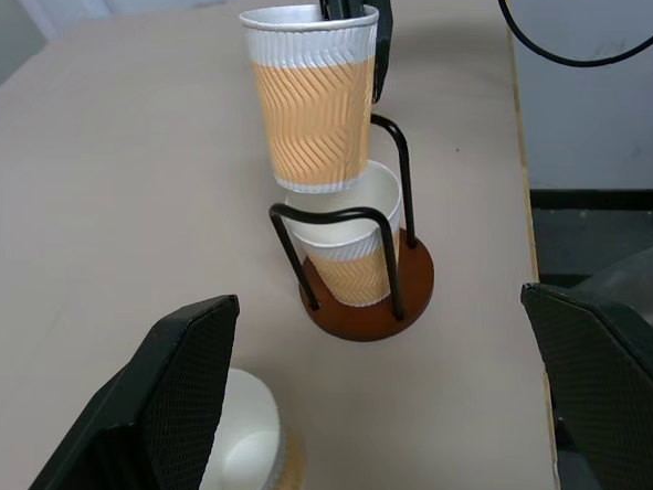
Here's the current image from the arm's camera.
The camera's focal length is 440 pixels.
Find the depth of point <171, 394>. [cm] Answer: about 6.9 centimeters
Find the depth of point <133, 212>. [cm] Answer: about 42.5 centimeters
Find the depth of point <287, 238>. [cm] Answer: about 25.0 centimeters
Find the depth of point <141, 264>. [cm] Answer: about 38.5 centimeters
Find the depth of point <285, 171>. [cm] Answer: about 23.3 centimeters
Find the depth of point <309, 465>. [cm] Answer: about 26.7 centimeters
